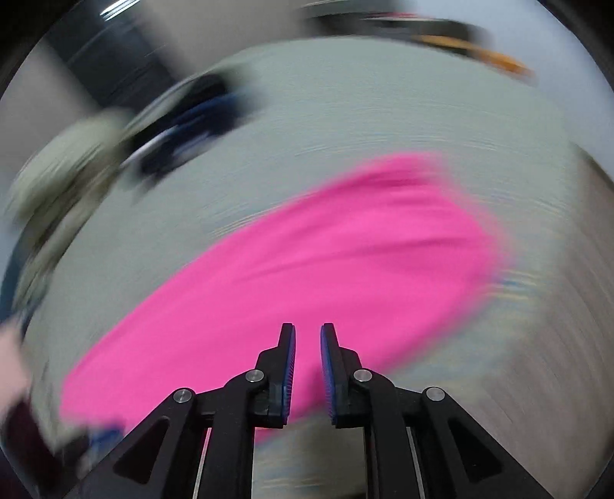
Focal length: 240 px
How far into the scene is point (405, 343), counting from the camera?
(A) 264mm
(B) 426mm
(C) 164mm
C
Estimate how far point (129, 251) lies from point (136, 249) in the physical scene.
(A) 27mm
(B) 17mm
A
How far does the camera sit from point (199, 159)?
(A) 369mm
(B) 217mm
A
Estimate the camera's range to point (171, 147).
(A) 679mm
(B) 362mm
B
